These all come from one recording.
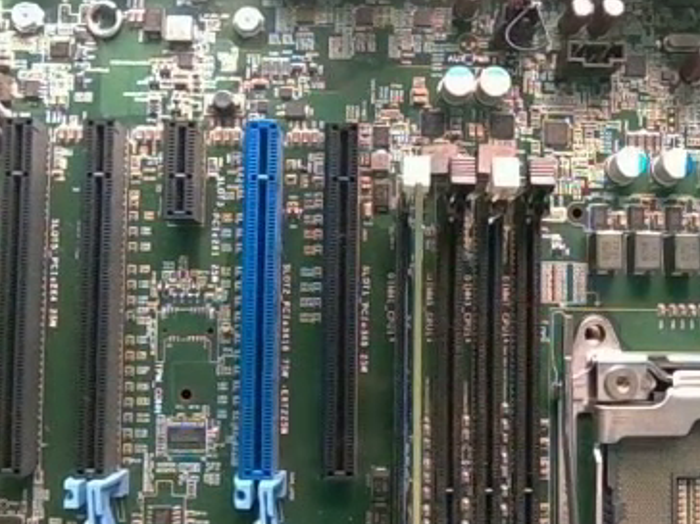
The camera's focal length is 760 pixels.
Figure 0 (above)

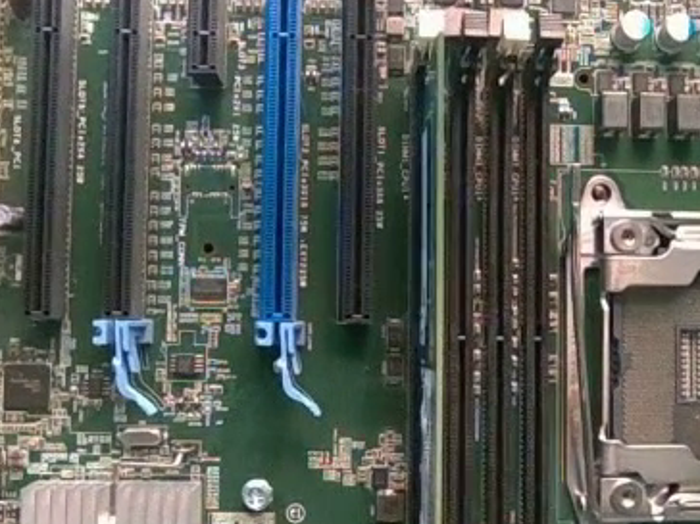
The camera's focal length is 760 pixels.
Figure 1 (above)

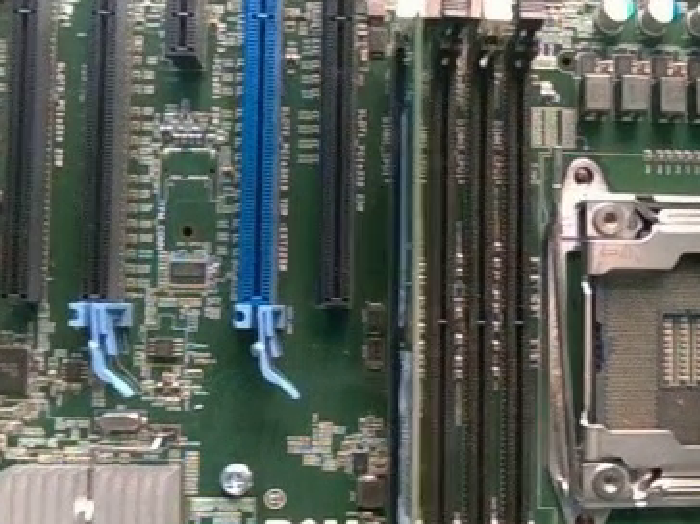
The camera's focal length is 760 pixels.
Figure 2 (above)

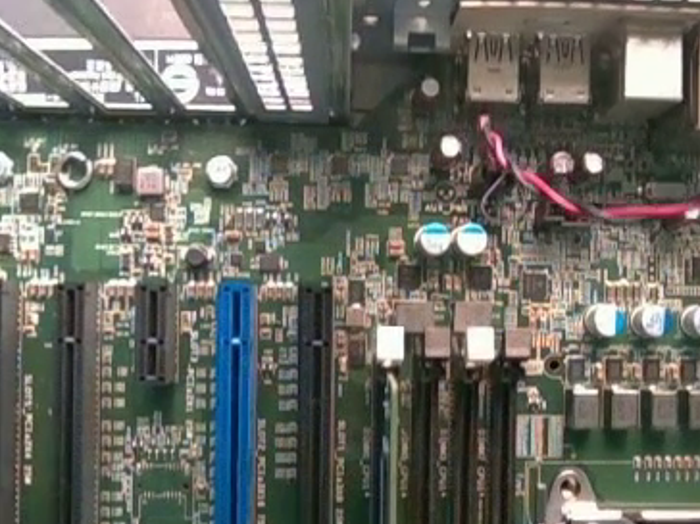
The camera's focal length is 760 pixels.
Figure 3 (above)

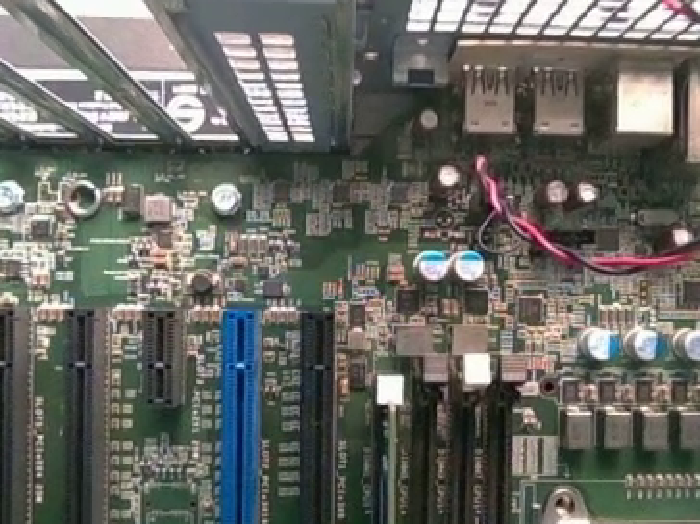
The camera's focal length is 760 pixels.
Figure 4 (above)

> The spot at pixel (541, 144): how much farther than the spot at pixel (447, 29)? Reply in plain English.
It's 3.6 cm deeper.
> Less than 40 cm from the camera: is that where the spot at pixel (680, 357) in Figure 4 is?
yes
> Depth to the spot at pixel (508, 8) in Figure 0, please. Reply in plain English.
Estimated at 19.6 cm.
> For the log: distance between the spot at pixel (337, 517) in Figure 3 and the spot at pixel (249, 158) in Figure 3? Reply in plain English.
I'd say 9.8 cm.
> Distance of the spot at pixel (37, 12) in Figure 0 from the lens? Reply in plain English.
Somewhere near 20.8 cm.
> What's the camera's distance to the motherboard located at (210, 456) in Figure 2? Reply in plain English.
Somewhere near 20.2 cm.
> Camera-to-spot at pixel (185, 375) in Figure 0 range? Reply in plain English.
Its depth is about 20.0 cm.
